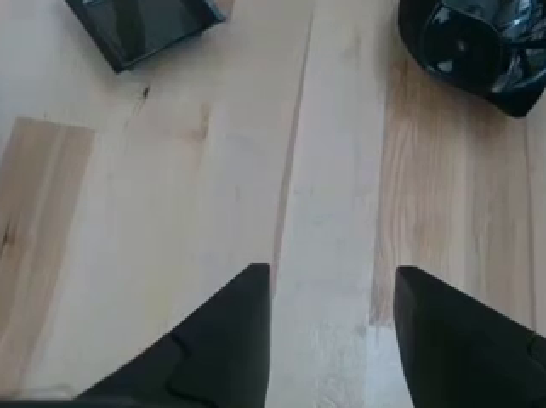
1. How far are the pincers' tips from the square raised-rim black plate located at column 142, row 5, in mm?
That's about 225 mm.
